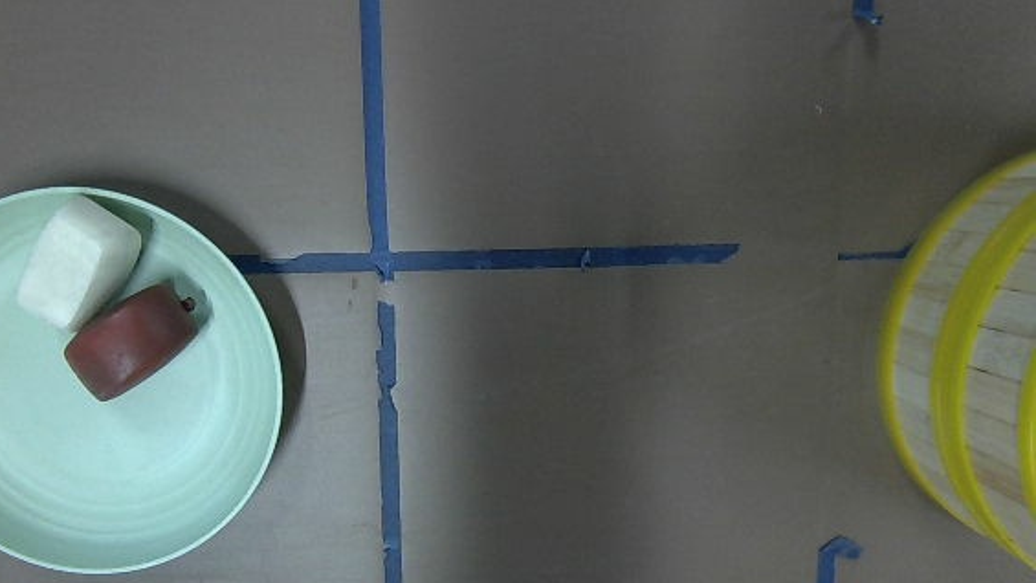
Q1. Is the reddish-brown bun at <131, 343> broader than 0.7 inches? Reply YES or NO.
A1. YES

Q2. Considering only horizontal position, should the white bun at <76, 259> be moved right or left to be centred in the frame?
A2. right

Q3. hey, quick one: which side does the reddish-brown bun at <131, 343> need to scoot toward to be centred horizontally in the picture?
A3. right

